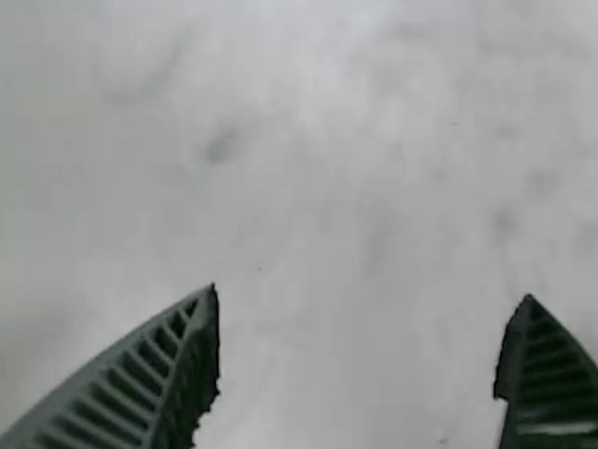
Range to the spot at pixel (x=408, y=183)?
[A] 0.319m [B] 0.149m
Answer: B
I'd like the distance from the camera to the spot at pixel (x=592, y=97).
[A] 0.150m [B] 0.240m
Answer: A
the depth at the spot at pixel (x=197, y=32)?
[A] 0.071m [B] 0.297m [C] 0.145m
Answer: C
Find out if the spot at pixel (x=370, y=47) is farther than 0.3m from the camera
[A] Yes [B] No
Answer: B
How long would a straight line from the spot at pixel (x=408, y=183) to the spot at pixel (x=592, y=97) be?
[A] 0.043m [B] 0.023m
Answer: A
